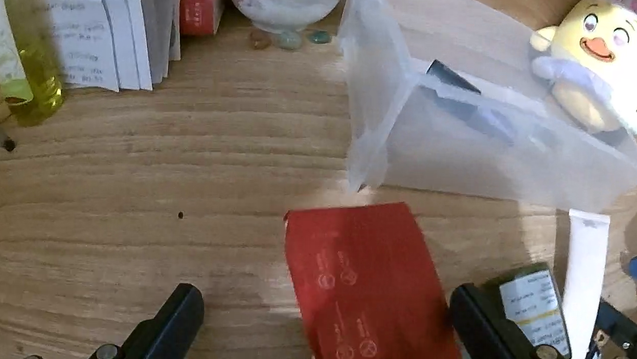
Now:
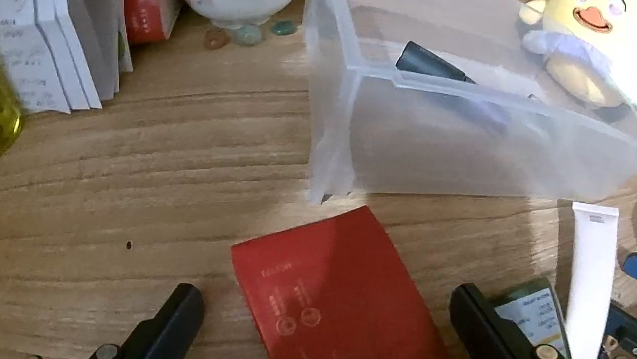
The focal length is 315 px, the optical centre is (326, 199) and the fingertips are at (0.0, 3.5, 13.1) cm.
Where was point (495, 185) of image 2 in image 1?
[502, 189]
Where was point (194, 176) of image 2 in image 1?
[243, 159]
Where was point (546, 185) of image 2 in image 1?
[546, 193]
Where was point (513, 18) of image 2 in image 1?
[524, 44]
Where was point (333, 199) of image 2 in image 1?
[367, 189]
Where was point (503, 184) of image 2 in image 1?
[509, 189]
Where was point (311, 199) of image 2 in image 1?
[349, 188]
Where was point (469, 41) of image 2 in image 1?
[483, 63]
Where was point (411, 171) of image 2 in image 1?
[435, 170]
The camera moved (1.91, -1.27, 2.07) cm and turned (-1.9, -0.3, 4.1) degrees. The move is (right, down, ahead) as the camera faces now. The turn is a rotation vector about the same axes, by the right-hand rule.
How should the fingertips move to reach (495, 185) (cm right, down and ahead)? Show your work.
In image 1: (502, 189)
Lens distortion: too large to triangulate
Estimated depth ~ 15.7 cm
Right of the camera ~ 9.4 cm
Down from the camera ~ -0.8 cm
Offset = (right, down, depth) - fingertips = (9.4, -0.8, 15.7) - (0.0, 3.5, 13.1) = (9.4, -4.3, 2.6) cm
Would the fingertips close on that exact spot? no
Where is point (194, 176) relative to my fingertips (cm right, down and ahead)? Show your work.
In image 1: (243, 159)
Lens distortion: too large to triangulate
Estimated depth ~ 14.3 cm
Right of the camera ~ -6.4 cm
Down from the camera ~ -1.1 cm
Offset = (right, down, depth) - fingertips = (-6.4, -1.1, 14.3) - (0.0, 3.5, 13.1) = (-6.4, -4.6, 1.2) cm
Would the fingertips close on that exact spot? no
